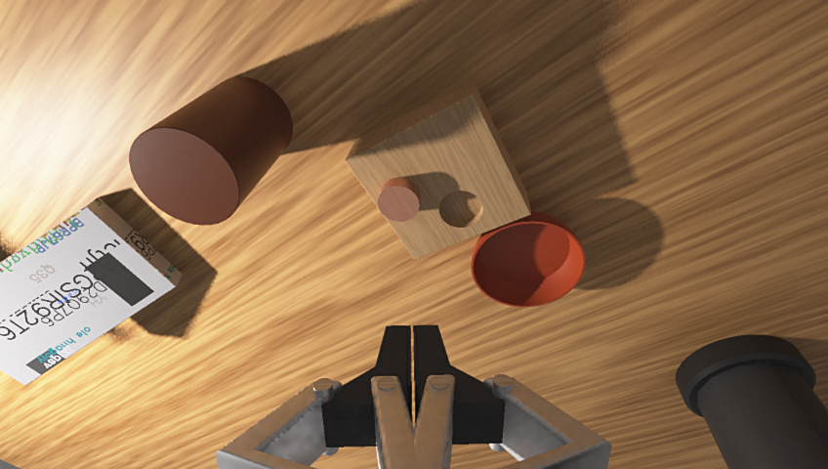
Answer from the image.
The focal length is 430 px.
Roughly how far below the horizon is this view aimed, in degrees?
54°.
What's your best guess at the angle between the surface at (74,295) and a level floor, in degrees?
22°.
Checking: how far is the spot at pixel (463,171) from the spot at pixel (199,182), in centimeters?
13.3 centimetres.
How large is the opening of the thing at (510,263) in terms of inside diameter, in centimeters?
7.0 centimetres.
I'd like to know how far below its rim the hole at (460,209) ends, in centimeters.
0.8 centimetres.
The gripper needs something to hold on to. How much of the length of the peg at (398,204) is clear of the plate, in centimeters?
1.0 centimetres.
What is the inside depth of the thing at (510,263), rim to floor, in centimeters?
1.9 centimetres.
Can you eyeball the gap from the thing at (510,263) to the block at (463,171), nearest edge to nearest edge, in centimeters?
0.5 centimetres.
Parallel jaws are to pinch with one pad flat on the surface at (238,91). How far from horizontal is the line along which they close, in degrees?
0°.
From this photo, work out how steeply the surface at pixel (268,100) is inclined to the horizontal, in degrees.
90°.
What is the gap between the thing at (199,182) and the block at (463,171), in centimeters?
3.8 centimetres.
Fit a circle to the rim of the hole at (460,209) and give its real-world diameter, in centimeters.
2.6 centimetres.
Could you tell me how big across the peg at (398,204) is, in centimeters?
2.4 centimetres.
